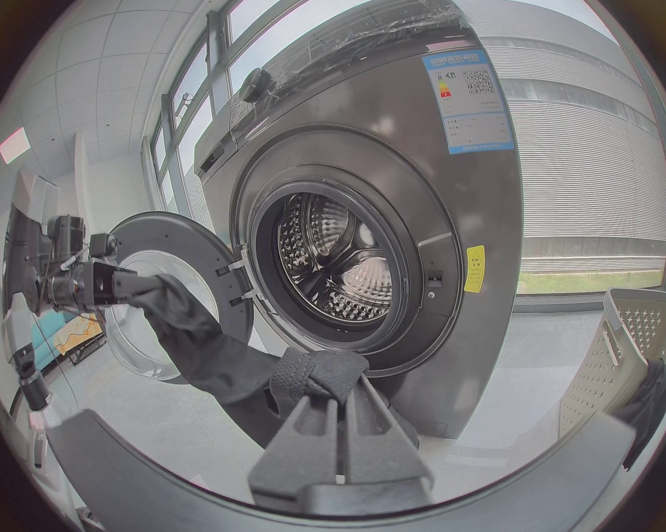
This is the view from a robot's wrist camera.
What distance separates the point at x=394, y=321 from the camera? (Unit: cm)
~25.7 cm

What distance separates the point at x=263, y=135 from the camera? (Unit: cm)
~23.8 cm

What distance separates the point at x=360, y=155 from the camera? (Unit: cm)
~19.4 cm

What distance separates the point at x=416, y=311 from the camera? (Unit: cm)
~23.6 cm

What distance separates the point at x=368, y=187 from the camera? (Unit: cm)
~20.9 cm

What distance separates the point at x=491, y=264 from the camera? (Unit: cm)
~15.7 cm

